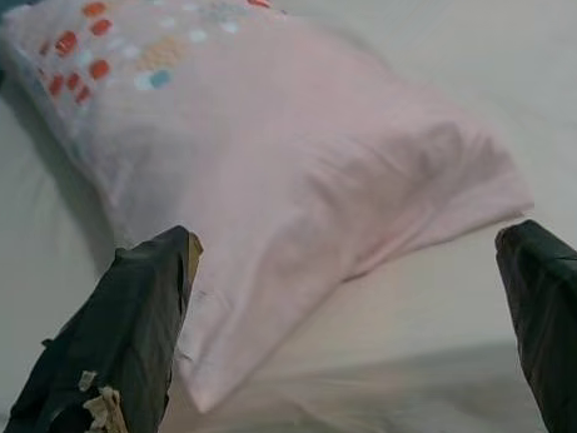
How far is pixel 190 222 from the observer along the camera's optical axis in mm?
405

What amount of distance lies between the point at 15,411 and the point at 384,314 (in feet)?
1.435

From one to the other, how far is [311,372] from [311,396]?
0.027 m

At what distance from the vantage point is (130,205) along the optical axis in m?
0.444

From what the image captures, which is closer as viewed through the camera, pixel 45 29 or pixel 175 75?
pixel 175 75

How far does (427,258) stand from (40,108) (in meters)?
0.484

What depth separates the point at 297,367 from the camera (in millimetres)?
450

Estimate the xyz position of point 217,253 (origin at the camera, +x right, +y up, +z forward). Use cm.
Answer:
(-5.5, -2.8, 39.5)

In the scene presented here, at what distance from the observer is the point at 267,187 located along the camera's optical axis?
0.418 metres

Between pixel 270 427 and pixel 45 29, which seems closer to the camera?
pixel 270 427

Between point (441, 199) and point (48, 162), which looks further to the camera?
point (48, 162)

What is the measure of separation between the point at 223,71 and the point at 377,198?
0.629ft

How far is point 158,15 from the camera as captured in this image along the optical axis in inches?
22.58

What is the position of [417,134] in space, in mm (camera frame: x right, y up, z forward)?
(119, 76, 469)

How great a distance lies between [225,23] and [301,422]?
41.6 centimetres

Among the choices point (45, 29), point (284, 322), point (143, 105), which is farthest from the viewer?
point (45, 29)

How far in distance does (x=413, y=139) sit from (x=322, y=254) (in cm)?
13.8

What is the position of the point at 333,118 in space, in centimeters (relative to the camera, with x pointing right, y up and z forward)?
(4.0, 8.9, 45.8)

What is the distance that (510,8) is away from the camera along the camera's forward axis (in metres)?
0.874

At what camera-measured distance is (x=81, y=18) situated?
0.600 metres

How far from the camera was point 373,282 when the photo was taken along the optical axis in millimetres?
497

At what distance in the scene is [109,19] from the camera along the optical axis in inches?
22.97

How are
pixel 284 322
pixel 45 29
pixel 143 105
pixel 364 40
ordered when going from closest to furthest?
pixel 284 322 → pixel 143 105 → pixel 45 29 → pixel 364 40
